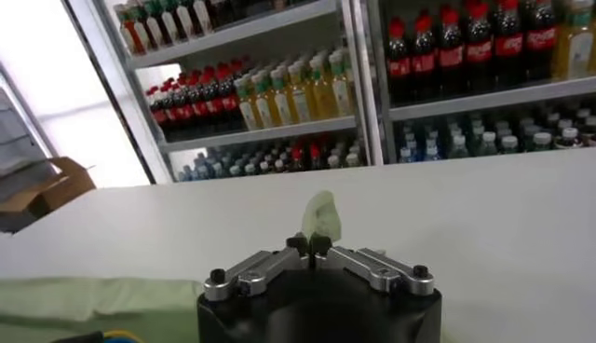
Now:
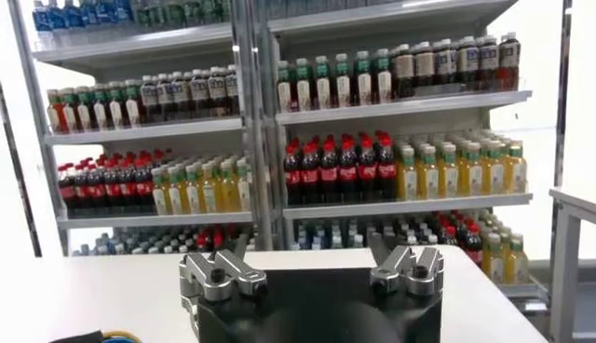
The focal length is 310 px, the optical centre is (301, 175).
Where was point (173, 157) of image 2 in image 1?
[253, 64]
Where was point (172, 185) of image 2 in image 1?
[258, 95]
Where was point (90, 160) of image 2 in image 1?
[172, 81]
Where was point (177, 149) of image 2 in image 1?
[254, 55]
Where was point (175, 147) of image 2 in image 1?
[252, 53]
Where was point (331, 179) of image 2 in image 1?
[455, 63]
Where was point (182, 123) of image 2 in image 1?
[259, 18]
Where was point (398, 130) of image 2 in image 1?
out of view
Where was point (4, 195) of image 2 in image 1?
[111, 126]
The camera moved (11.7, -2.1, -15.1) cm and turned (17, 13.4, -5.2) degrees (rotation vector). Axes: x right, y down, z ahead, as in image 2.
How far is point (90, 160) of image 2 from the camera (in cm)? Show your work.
Same point in image 1: (172, 81)
Lens distortion: small
Without the rotation = (172, 81) rotated by (-17, -13.4, 5.2) degrees = (92, 155)
Parallax in y = 155 − 160 = -5 px, too small to triangulate
Depth ≈ 140.3 cm
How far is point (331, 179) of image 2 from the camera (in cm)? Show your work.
Same point in image 1: (455, 63)
Lens distortion: small
Without the rotation = (455, 63) rotated by (-17, -13.4, 5.2) degrees = (371, 174)
Parallax in x = 371 − 331 = 40 px
Pixels from centre = 371 − 301 = 70 px
Depth = (focal length × move right − pixels from centre × move ahead) ÷ parallax = (310 × 11.7 − 70 × (-15.1)) ÷ 40 = (3627 − (-1057)) ÷ 40 = 4684 ÷ 40 = 117.1 cm
